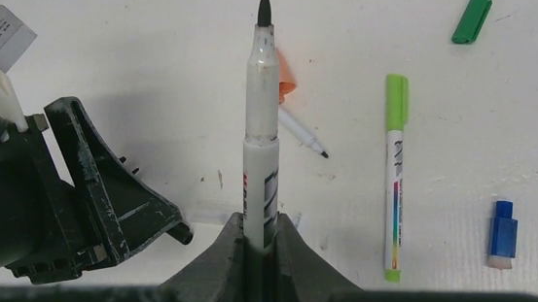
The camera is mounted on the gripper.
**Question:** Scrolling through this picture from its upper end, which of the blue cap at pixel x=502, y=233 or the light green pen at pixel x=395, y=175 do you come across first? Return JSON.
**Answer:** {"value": "the light green pen"}

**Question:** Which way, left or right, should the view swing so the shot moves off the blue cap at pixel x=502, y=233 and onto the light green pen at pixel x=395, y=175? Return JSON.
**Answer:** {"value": "left"}

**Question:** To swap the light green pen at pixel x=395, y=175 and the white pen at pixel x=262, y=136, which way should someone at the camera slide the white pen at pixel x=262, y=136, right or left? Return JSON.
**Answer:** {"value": "right"}

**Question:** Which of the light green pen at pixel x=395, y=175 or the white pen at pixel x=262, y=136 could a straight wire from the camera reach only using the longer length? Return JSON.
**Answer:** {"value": "the light green pen"}

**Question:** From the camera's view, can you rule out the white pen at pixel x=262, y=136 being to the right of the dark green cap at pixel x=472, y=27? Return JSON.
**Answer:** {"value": "yes"}

